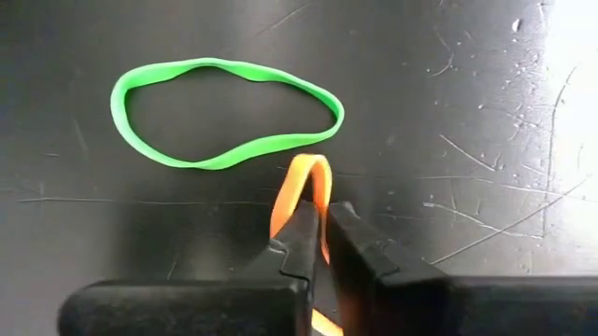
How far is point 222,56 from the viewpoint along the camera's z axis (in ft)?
0.30

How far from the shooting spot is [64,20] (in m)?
0.09

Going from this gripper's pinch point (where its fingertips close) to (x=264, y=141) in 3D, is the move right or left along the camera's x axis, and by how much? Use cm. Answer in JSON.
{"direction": "left", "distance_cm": 2.0}

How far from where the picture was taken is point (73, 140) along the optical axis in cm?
8.7

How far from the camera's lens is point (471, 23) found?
9.9cm

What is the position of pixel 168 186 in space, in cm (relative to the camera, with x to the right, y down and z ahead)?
(-3.8, 0.6, 9.0)

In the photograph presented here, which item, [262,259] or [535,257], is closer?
[262,259]

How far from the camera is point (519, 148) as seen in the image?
102 millimetres

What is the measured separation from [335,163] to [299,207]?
0.70 inches

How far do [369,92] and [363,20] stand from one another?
0.075 feet

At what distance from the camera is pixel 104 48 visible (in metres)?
0.09

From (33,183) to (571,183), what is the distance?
17.2 centimetres

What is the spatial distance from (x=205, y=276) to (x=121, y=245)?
2.6cm

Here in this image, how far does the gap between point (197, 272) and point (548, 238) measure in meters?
0.12

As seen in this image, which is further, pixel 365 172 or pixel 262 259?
pixel 365 172

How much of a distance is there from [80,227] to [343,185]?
7.9 centimetres

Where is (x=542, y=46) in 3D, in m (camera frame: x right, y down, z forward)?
(0.083, -0.041, 0.102)

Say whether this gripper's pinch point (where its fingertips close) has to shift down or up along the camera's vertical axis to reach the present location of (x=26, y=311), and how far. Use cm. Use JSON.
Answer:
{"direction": "down", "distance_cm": 2.4}

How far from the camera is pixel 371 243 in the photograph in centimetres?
7.4

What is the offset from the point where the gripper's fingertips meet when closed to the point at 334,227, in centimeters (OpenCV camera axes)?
(0.0, -0.1, -2.0)

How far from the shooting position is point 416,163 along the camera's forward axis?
0.322ft

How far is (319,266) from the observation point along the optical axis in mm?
99

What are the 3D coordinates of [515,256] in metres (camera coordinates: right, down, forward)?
(0.074, 0.031, 0.103)

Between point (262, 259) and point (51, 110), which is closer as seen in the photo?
point (262, 259)

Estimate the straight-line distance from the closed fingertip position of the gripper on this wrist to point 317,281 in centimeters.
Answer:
2.2
